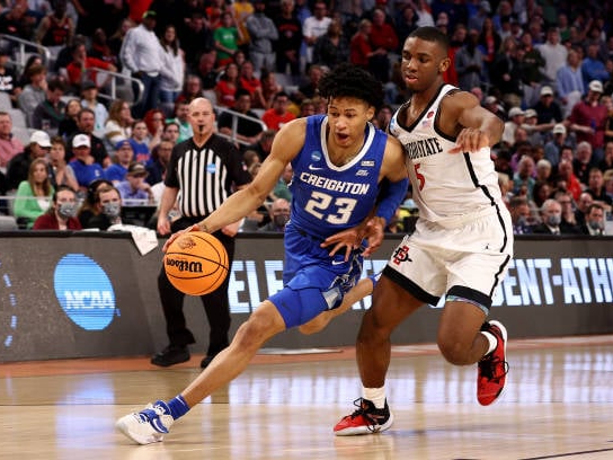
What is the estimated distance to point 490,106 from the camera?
22.9 metres

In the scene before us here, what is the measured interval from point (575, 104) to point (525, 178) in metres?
5.61

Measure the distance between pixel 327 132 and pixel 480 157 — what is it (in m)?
0.93

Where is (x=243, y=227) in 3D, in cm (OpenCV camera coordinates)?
(-73, -3, 1504)

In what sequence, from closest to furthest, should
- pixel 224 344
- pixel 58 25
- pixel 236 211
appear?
pixel 236 211 < pixel 224 344 < pixel 58 25

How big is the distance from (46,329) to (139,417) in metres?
5.32

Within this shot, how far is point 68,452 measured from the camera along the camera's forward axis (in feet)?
20.9

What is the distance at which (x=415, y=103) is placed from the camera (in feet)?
24.6

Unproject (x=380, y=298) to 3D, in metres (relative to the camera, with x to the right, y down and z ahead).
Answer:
(0.43, 0.40, 7.54)

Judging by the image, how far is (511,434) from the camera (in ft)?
23.4

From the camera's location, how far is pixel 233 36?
850 inches

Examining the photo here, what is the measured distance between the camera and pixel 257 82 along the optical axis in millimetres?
21292

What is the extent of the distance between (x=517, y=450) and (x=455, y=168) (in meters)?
1.78

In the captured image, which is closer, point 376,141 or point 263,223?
point 376,141

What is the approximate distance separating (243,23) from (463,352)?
15.8 meters

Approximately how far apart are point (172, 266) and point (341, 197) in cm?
103

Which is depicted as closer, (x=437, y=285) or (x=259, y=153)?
(x=437, y=285)

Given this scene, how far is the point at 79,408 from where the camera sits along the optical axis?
8377 mm

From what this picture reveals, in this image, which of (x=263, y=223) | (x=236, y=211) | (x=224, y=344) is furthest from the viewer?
(x=263, y=223)

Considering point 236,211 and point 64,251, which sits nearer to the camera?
point 236,211

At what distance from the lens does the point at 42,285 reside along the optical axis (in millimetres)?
11810

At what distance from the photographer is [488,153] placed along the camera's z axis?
24.9 ft

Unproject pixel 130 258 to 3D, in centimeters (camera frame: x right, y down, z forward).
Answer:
(-171, 28, 1245)
